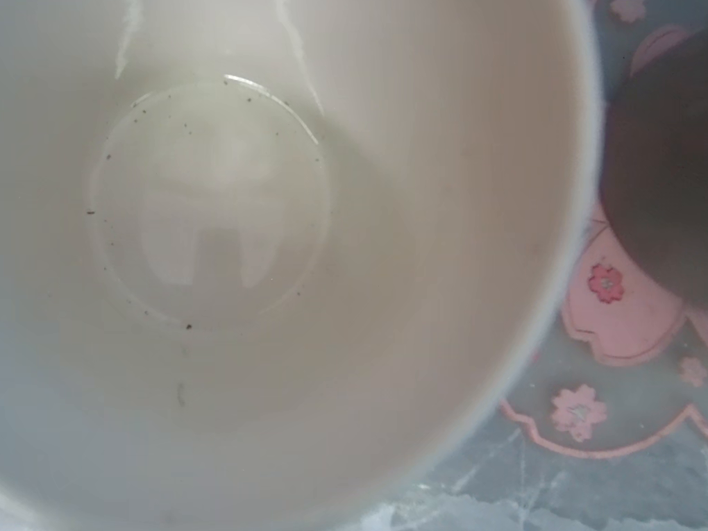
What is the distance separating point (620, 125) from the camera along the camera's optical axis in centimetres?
16.1

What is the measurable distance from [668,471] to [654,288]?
50mm

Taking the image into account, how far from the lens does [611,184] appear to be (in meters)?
0.162

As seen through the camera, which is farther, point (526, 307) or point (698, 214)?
point (698, 214)

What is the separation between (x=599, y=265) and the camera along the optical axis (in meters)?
0.165

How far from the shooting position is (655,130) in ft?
0.491

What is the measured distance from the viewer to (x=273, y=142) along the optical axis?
128 mm

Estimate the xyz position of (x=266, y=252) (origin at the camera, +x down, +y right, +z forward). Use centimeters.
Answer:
(-0.3, -2.5, 12.9)

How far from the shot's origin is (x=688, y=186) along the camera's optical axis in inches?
5.58

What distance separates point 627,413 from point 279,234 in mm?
114

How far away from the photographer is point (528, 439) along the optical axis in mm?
160

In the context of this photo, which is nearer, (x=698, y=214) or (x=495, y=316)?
(x=495, y=316)

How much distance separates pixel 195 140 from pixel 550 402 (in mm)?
126

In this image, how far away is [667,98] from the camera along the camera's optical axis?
5.83 inches

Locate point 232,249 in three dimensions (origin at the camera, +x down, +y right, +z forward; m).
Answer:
(-0.004, -0.034, 0.127)

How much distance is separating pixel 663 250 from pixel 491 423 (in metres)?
0.064

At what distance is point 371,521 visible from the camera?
14.7 cm

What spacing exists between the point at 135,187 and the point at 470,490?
0.415 feet

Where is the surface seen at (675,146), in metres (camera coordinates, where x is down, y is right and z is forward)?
(-0.029, 0.077, 0.144)

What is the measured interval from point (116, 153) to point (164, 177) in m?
0.015
